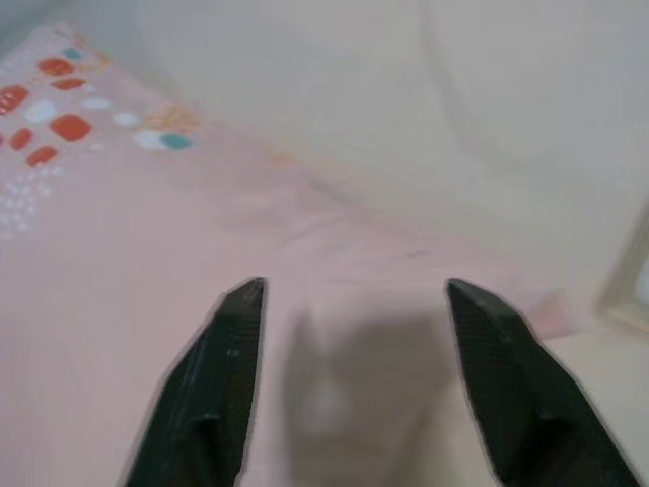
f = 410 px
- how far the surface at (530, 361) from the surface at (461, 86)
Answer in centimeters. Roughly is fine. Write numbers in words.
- thirty-four centimetres
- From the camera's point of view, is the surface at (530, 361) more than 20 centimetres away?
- no
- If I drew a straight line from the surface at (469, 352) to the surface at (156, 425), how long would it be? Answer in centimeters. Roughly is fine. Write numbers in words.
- seven centimetres
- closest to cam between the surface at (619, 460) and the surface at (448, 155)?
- the surface at (619, 460)
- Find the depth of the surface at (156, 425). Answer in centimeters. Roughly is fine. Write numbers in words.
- seven centimetres
